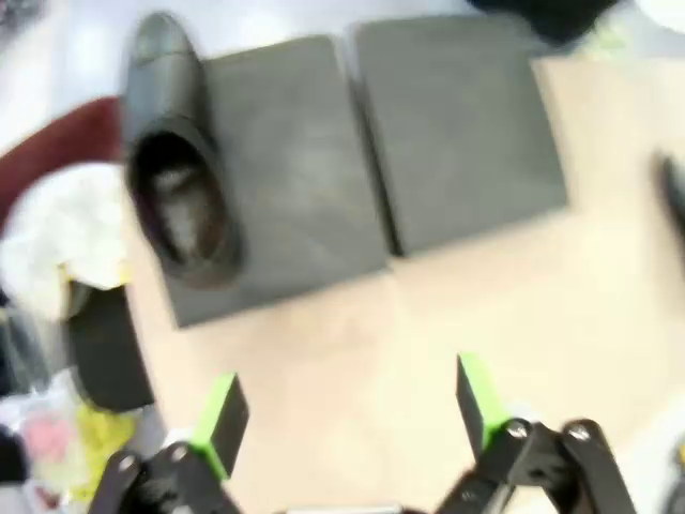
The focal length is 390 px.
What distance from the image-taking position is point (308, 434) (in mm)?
393

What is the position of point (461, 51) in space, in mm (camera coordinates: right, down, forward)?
(123, -222, 354)

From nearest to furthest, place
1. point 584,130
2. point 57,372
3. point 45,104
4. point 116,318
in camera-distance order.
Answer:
point 584,130 → point 116,318 → point 57,372 → point 45,104

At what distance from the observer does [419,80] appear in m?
0.353

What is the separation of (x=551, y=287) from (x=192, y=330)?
0.428 meters

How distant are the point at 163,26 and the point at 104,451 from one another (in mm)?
1291

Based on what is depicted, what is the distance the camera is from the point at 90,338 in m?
0.826

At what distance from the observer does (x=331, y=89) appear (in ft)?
1.126

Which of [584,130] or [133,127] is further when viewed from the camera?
[584,130]

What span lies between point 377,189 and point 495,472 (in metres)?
0.311

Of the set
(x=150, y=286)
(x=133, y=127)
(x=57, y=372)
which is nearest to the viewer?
(x=133, y=127)

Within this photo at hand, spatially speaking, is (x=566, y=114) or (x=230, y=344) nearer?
(x=230, y=344)

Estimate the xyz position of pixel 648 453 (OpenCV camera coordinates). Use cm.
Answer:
(51.8, 32.4, 45.7)

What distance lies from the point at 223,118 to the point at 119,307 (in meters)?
0.715

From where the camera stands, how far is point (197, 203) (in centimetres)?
27.9

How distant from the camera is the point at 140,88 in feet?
0.891

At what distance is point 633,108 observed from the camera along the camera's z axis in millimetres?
490

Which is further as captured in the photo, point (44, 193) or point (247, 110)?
point (44, 193)

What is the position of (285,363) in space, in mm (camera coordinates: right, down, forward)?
(-63, 107, 404)

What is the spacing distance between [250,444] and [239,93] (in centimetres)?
36.2

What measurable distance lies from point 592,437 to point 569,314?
407mm

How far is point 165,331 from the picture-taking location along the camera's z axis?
0.401m

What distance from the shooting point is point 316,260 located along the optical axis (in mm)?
355
